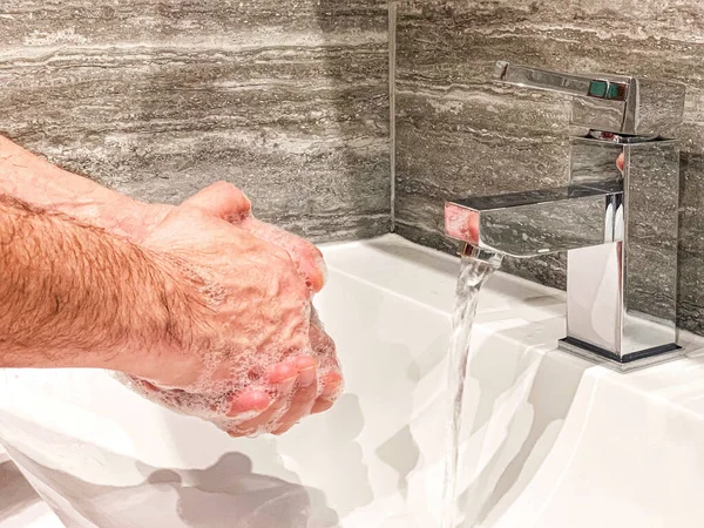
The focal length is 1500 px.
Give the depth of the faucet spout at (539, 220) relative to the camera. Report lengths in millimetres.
804 mm
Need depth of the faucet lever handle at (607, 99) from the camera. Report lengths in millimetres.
798 mm
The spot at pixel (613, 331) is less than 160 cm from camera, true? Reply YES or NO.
YES
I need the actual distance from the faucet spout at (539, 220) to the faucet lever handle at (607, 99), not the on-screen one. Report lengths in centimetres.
7.4 cm
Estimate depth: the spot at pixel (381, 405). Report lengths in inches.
37.9 in
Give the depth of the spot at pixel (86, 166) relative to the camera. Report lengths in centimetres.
102.4 cm
